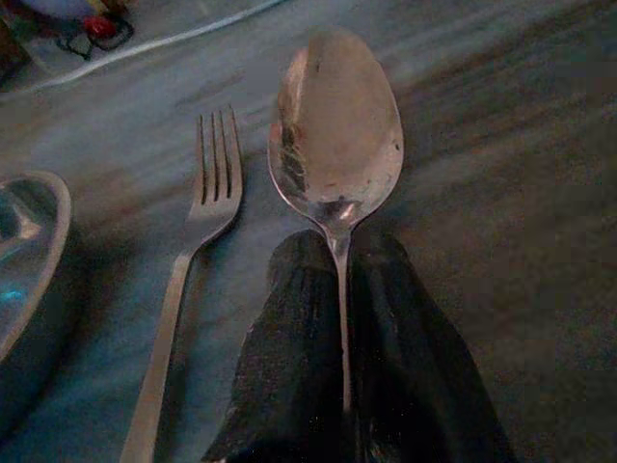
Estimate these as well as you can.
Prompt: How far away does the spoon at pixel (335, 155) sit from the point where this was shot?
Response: Its depth is about 11.8 cm.

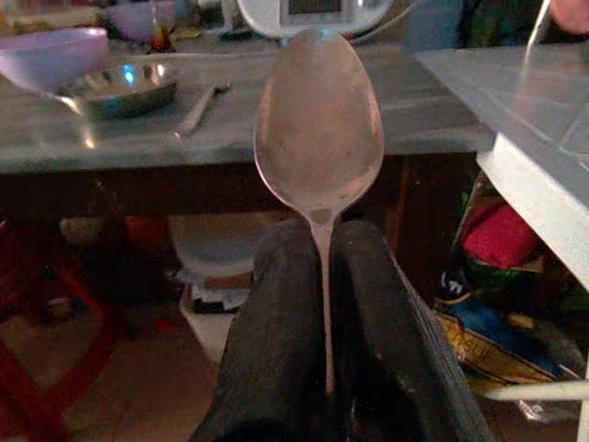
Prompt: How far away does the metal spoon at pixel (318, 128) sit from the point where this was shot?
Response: Its depth is about 11.9 cm.

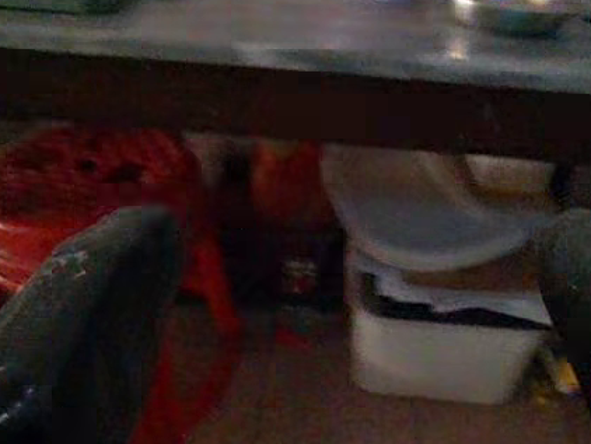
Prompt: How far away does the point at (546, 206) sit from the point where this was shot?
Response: Its depth is about 101.4 cm.

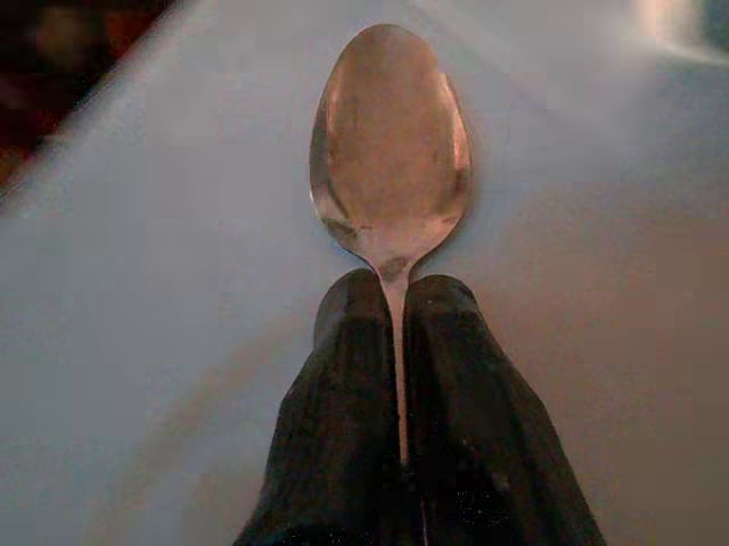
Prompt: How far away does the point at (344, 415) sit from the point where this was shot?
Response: Its depth is about 5.9 cm.

